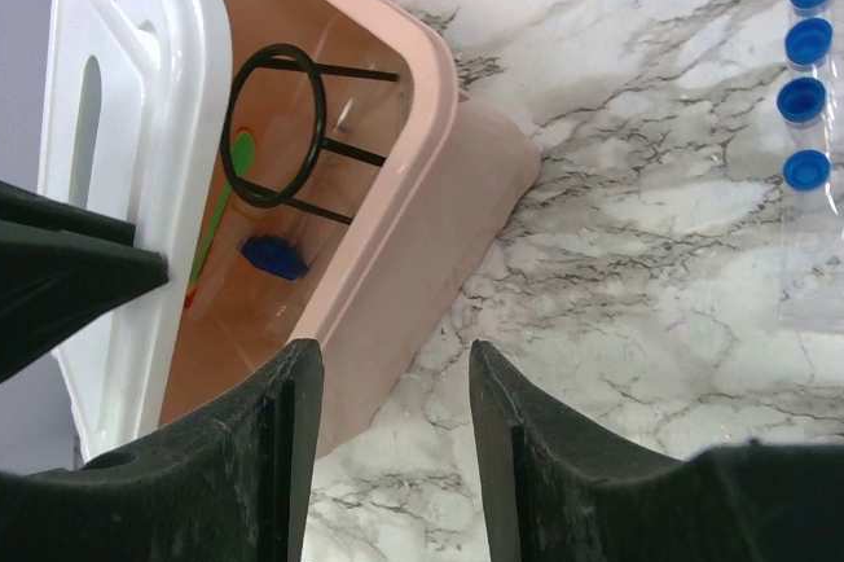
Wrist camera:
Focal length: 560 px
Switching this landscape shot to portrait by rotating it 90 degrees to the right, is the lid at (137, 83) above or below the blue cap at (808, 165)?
above
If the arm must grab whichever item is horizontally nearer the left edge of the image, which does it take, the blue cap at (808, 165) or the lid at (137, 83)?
the lid
